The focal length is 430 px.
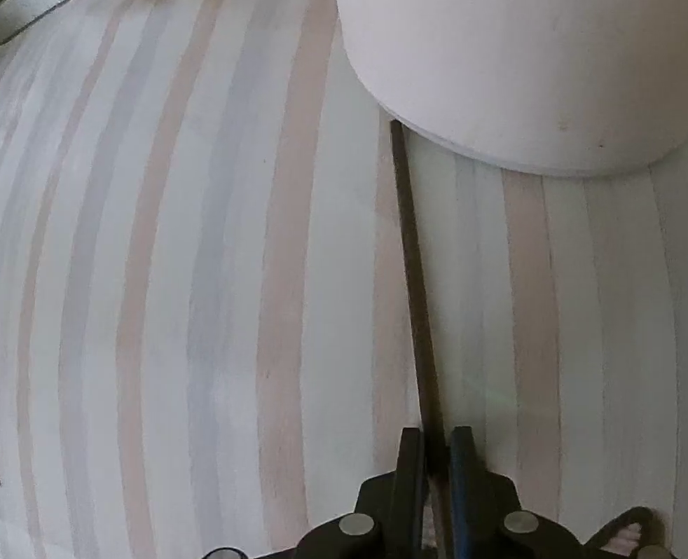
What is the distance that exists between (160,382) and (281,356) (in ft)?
0.156

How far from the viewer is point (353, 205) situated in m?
0.138

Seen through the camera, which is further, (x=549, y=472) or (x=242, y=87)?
(x=242, y=87)

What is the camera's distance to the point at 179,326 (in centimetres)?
14.1

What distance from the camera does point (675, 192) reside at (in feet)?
0.379

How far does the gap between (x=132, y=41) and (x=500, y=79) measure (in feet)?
0.691

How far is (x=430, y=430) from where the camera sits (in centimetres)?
11.4

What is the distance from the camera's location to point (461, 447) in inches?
3.89

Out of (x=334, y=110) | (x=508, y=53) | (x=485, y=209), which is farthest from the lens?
(x=334, y=110)

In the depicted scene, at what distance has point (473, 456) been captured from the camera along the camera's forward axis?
94 millimetres

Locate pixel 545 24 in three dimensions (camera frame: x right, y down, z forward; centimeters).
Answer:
(3.8, -5.5, 7.1)

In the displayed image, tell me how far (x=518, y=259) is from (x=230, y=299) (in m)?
0.092

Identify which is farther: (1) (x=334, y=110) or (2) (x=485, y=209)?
(1) (x=334, y=110)

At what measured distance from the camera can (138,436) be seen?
0.135 meters

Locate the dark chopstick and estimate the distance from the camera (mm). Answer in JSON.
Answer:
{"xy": [412, 272], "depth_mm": 128}

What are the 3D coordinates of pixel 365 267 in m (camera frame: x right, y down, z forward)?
(0.006, -0.004, 0.131)

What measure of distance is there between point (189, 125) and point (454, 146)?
0.108 m

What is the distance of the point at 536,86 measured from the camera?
9.0cm
